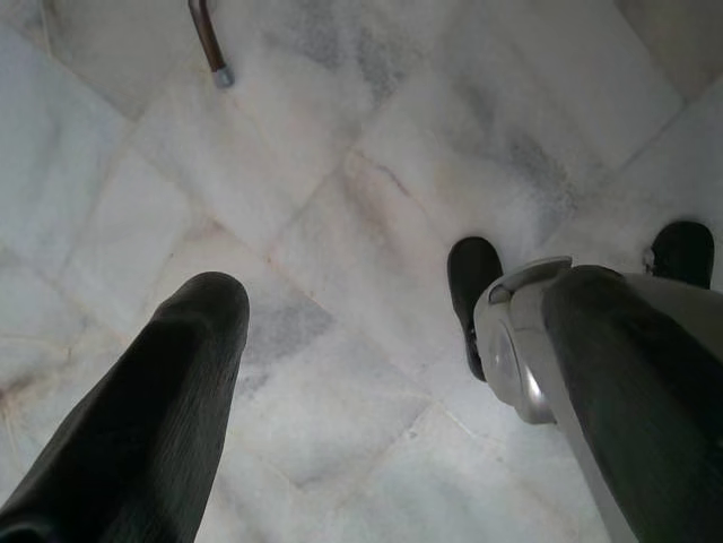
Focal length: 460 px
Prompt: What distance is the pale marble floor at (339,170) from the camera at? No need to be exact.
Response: 0.61 m.

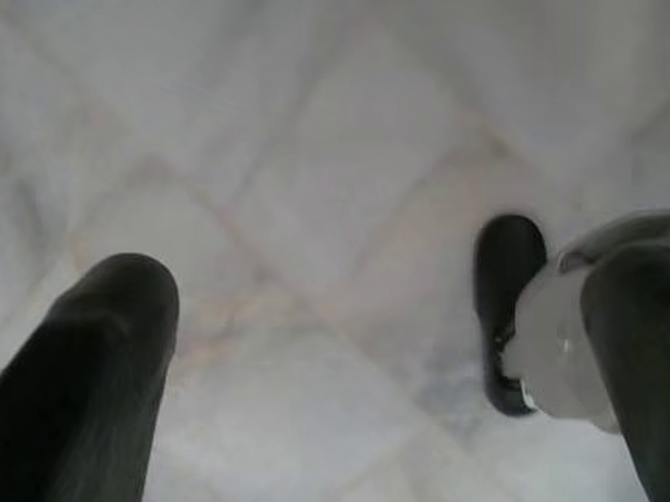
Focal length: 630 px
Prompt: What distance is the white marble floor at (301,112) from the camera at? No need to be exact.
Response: 0.61 m.

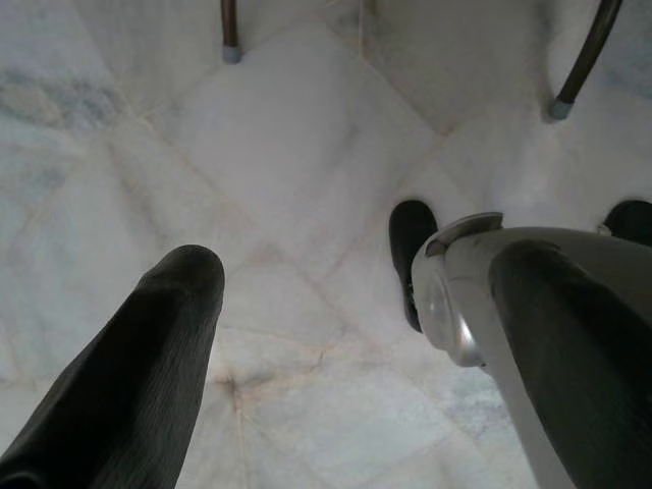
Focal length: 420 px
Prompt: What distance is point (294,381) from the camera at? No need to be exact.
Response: 0.63 m.

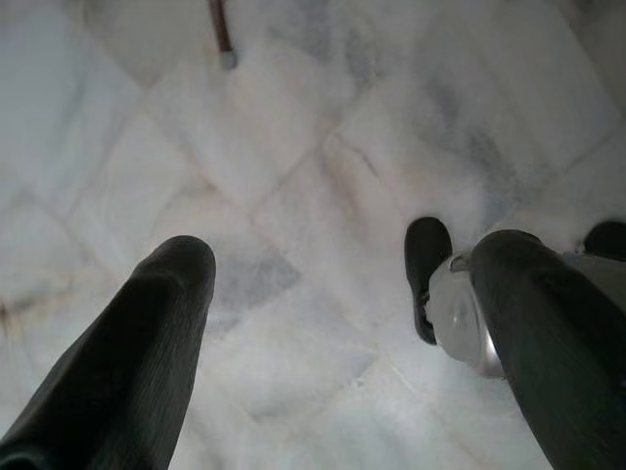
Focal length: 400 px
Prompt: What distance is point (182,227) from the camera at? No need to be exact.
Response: 0.65 m.

